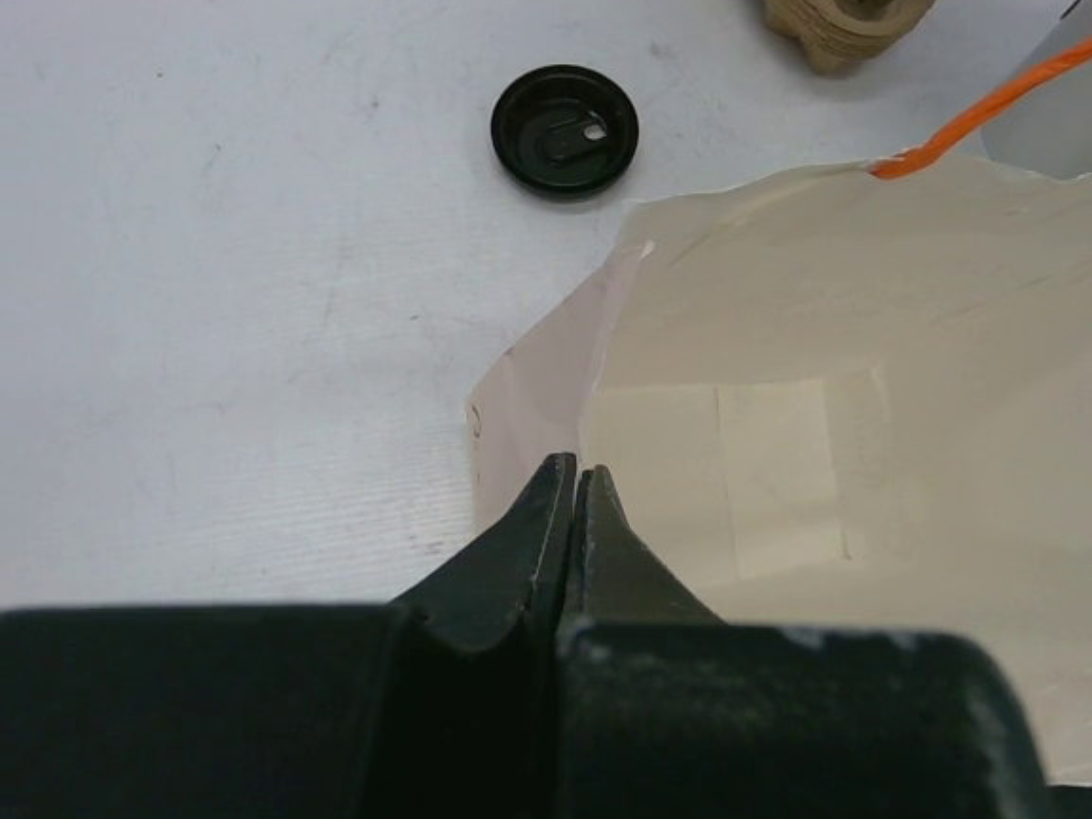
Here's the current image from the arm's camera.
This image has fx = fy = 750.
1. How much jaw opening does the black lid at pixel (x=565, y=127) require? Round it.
Approximately 3 in.
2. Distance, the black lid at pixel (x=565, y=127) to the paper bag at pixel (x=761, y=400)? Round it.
Approximately 8 in.
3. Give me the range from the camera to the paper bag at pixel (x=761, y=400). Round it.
Approximately 16 in.
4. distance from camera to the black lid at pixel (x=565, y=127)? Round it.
Approximately 19 in.
